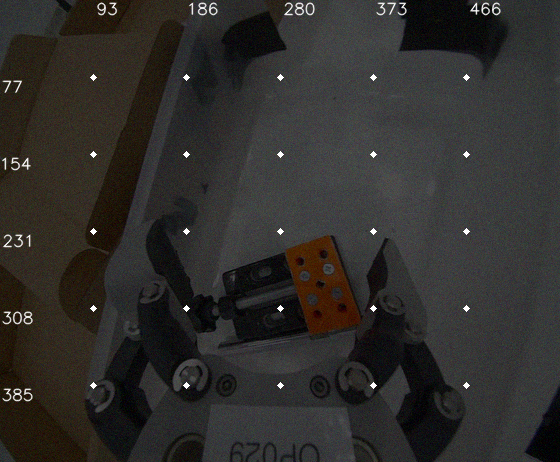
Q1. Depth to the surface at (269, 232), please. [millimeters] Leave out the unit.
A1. 207

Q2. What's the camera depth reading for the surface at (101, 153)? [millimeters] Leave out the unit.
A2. 211

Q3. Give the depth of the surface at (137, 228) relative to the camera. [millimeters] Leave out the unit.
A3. 102

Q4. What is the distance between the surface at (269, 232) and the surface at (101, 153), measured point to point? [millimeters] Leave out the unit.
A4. 192

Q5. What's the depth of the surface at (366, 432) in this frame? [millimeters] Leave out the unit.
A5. 52

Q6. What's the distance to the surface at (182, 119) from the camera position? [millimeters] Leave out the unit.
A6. 154

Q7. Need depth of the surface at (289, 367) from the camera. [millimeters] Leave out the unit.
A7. 187

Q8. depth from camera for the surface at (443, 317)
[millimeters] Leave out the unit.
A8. 163

